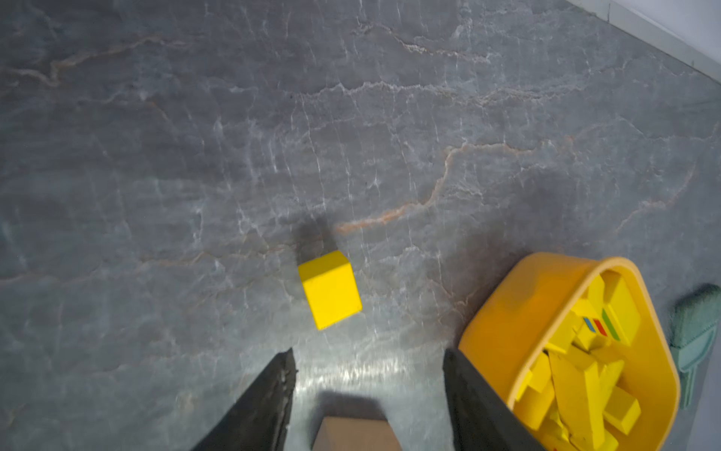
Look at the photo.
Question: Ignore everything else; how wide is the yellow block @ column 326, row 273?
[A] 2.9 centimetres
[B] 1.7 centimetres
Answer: A

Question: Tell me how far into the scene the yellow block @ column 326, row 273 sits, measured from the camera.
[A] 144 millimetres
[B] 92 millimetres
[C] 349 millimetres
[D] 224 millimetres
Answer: A

